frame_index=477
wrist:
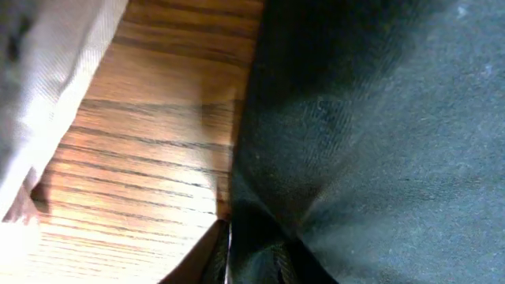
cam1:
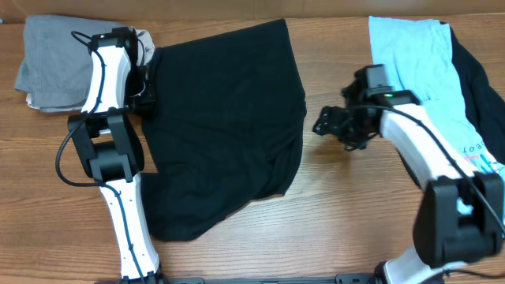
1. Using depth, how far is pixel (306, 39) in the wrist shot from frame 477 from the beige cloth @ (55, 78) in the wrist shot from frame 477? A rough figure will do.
about 57 millimetres
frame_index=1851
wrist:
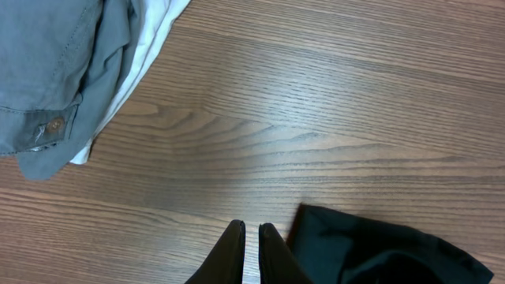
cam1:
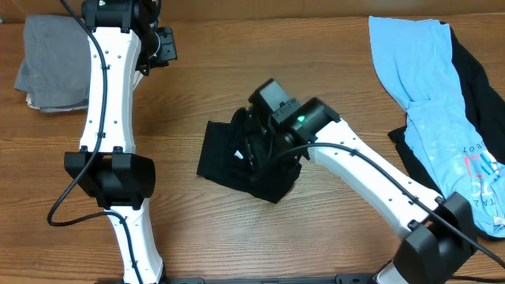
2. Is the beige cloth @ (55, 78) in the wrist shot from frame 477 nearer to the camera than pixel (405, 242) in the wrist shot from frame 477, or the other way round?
the beige cloth @ (55, 78) in the wrist shot from frame 477
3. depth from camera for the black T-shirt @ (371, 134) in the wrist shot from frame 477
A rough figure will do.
about 73 millimetres
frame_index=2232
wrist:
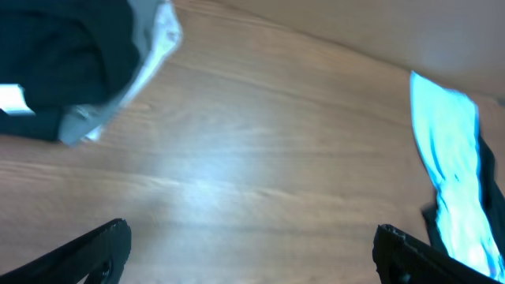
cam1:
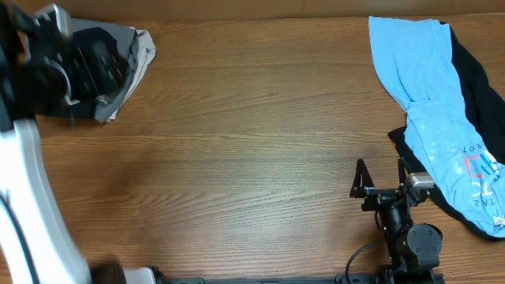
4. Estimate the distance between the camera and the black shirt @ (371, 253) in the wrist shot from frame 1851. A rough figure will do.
about 317 millimetres
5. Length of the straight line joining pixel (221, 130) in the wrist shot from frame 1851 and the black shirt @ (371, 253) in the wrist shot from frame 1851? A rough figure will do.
about 239 millimetres
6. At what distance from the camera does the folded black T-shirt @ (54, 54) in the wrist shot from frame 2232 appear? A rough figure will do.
about 288 millimetres
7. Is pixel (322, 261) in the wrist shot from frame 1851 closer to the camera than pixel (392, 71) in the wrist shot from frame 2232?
yes
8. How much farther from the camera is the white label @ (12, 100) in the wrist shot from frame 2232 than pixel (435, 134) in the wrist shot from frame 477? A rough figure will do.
213 millimetres
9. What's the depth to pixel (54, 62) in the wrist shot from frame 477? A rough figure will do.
about 53 millimetres
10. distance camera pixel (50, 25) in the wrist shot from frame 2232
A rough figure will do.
about 288 millimetres
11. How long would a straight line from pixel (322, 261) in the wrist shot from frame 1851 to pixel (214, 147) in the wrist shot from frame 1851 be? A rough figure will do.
about 196 millimetres
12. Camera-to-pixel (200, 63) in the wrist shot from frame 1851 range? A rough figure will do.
about 286 millimetres
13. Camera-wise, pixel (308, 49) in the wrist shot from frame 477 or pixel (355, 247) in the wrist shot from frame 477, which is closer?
pixel (308, 49) in the wrist shot from frame 477
